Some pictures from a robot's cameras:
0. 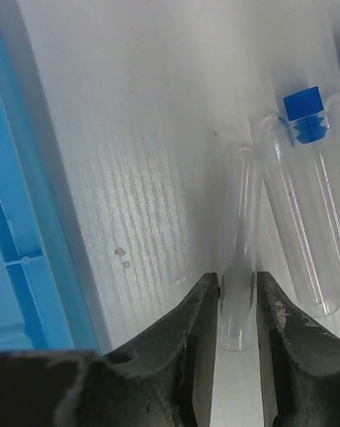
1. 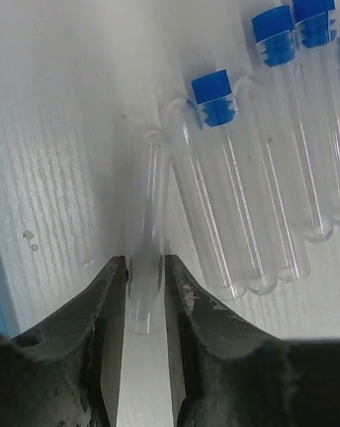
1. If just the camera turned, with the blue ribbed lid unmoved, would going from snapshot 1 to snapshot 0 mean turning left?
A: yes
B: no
A
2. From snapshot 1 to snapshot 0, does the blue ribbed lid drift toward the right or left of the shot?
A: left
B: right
B
